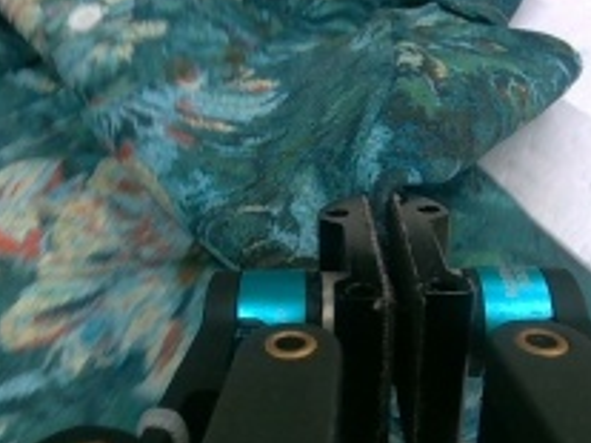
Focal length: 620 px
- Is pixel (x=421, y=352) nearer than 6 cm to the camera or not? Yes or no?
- No
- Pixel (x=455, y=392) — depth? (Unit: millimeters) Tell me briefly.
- From where the picture was taken, pixel (x=455, y=392) is about 85 mm away.
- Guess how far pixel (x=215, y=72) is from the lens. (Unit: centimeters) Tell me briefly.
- From the viewpoint of this photo, pixel (x=215, y=72) is 23 cm away.
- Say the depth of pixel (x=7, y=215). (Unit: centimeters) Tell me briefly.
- From the viewpoint of this photo, pixel (x=7, y=215) is 21 cm away.
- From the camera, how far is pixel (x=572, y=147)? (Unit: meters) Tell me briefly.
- Pixel (x=572, y=147) is at a depth of 0.21 m.
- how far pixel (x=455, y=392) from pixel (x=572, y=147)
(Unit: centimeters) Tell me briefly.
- distance from pixel (x=455, y=392) to pixel (x=572, y=147) is roughly 15 cm
